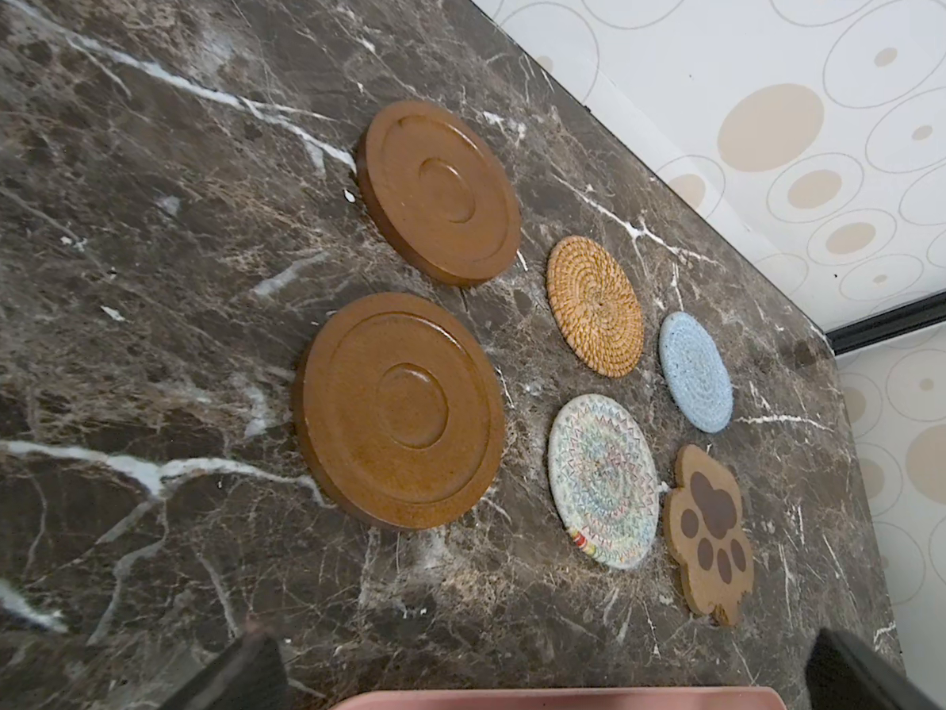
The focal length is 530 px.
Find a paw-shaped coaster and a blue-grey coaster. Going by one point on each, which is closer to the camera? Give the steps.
Paw-shaped coaster: at (705, 507), depth ≈ 42.6 cm
Blue-grey coaster: at (694, 368), depth ≈ 47.7 cm
Comparison: 42.6 < 47.7
Closer: paw-shaped coaster
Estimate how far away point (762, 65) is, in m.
0.50
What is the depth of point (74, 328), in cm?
18.4
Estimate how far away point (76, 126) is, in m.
0.20
